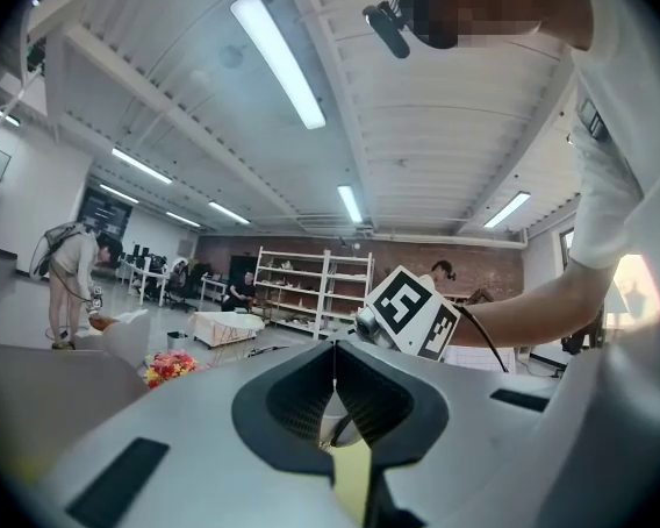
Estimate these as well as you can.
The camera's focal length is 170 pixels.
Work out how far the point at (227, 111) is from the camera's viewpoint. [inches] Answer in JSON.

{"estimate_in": 61.0}

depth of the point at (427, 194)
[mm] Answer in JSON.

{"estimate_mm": 2799}

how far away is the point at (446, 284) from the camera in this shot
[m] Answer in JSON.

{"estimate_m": 3.764}

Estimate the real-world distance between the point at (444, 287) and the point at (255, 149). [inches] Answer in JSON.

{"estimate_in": 189.3}

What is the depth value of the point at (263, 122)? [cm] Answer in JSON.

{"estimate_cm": 177.3}

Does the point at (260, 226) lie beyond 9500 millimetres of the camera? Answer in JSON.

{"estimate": false}

